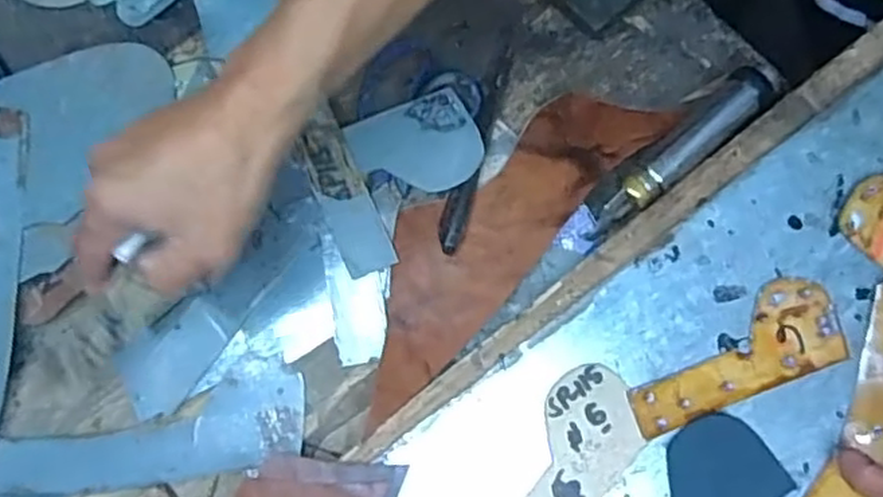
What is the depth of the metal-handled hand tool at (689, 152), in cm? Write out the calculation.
Opposite edges: (586, 236), (772, 83)
True span parallel to the image plane ≈ 13.7 cm
Span in the image = √((772 − 586)² + (236 − 83)²) = 241 px
Focal length ≈ 760 px
Distance = focal length × true span ÷ span in the image = 760 × 13.7 ÷ 241 = 43.2 cm
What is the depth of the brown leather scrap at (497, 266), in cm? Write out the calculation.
Opposite edges: (671, 110), (367, 433)
True span parallel to the image plane ≈ 25.9 cm
Span in the image = √((671 − 367)² + (433 − 110)²) = 444 px
Distance = focal length × true span ÷ span in the image = 760 × 25.9 ÷ 444 = 44.3 cm
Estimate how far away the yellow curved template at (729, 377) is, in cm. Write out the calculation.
Opposite edges: (628, 394), (834, 310)
True span parallel to the image plane ≈ 11.9 cm
Span in the image = √((834 − 628)² + (394 − 310)²) = 222 px
Distance = focal length × true span ÷ span in the image = 760 × 11.9 ÷ 222 = 40.7 cm
